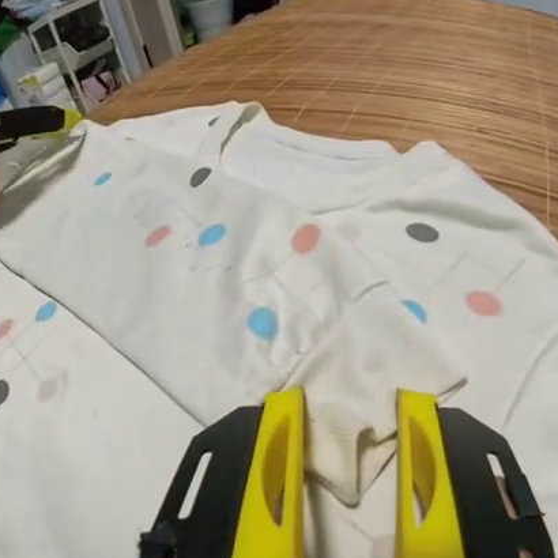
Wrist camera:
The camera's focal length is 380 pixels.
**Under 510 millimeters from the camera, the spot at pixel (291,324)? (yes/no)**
yes

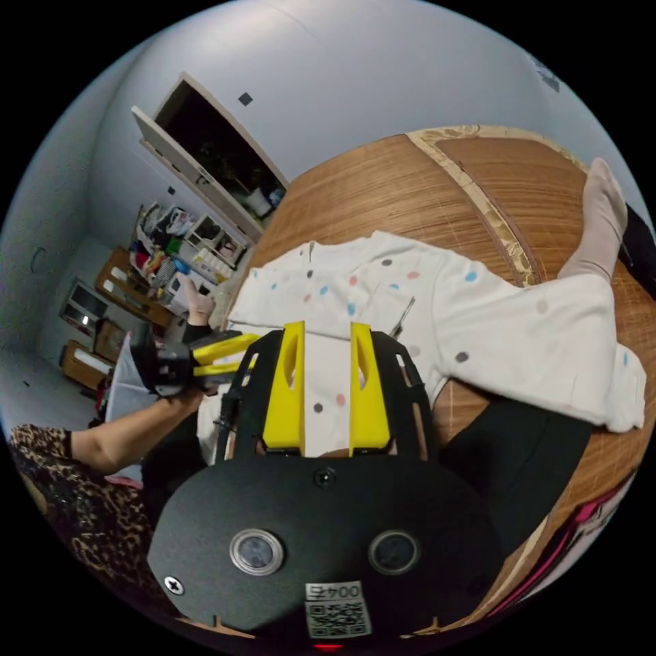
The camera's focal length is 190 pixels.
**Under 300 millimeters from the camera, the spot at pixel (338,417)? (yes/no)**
no

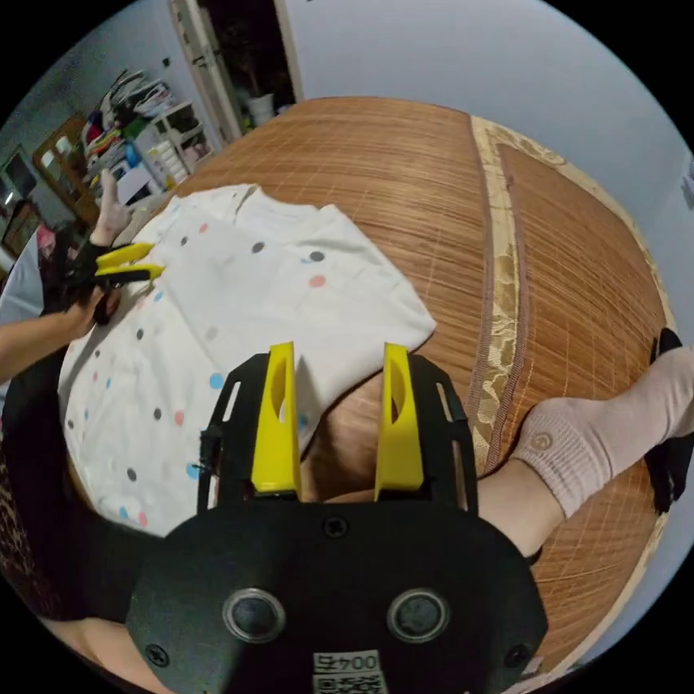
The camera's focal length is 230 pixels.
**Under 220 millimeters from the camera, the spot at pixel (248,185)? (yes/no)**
no

